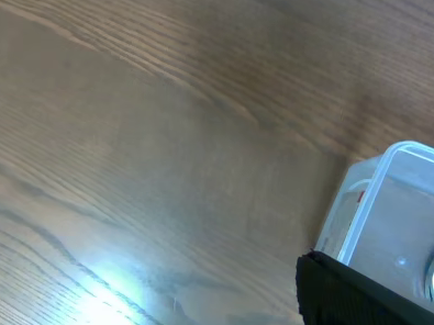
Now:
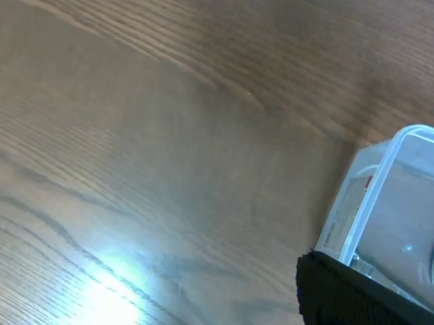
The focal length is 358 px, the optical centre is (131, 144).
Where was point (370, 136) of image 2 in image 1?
[362, 151]
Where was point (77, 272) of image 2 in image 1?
[72, 286]
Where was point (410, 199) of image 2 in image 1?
[402, 213]
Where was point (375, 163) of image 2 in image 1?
[367, 177]
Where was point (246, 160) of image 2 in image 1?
[241, 175]
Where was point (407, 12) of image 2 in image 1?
[396, 30]
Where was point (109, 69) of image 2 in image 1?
[106, 84]
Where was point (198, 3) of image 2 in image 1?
[193, 20]
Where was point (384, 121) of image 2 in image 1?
[375, 136]
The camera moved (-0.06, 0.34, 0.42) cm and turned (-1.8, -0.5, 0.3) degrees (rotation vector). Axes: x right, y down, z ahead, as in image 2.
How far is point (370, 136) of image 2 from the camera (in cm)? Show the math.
Match in image 1: (362, 151)
Lens distortion: small
With the camera's turn undone = (362, 151) rotated by (1.8, 0.5, -0.3) degrees = (366, 139)
Disparity in x = 366 - 370 = -4 px, too small to triangulate
Depth: about 39.8 cm
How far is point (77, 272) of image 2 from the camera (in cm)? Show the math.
Match in image 1: (72, 286)
Lens distortion: small
With the camera's turn undone = (72, 286) rotated by (1.8, 0.5, -0.3) degrees = (77, 273)
Disparity in y = 273 - 272 = 1 px, too small to triangulate
Depth: about 42.2 cm
